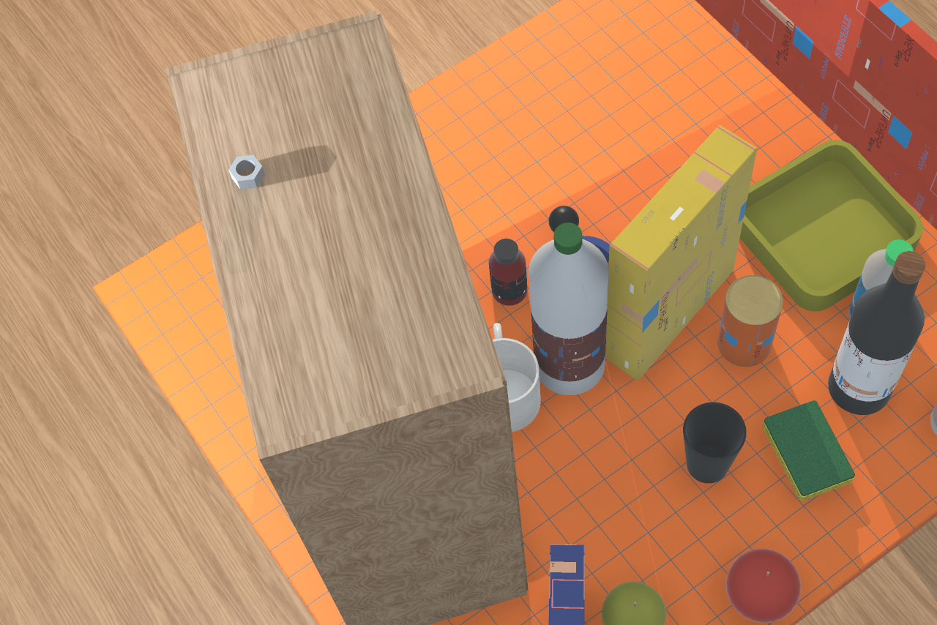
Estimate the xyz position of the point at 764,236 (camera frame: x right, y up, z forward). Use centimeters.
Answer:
(38.2, 9.9, 184.1)

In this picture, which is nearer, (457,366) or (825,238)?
(457,366)

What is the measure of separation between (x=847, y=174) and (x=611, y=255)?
19.21 inches

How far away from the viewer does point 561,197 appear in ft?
6.21

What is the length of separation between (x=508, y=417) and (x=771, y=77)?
0.94m

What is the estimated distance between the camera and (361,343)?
46.01 inches

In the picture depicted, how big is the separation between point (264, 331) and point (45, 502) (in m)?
1.67

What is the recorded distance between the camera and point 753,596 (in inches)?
61.30

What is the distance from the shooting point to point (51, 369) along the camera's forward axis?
2.82m

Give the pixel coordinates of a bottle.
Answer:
(879, 339)

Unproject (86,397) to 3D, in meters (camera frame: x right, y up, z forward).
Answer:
(-0.744, -0.165, 2.782)

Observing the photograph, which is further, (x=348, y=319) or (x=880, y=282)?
(x=880, y=282)

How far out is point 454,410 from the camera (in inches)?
45.44

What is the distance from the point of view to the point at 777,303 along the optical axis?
1661 mm

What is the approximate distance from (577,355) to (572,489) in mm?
166

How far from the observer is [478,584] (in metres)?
1.56

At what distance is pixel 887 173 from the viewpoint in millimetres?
2085

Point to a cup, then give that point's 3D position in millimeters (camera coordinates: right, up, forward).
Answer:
(712,440), at (290, -152, 1698)

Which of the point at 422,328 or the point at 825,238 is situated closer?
the point at 422,328
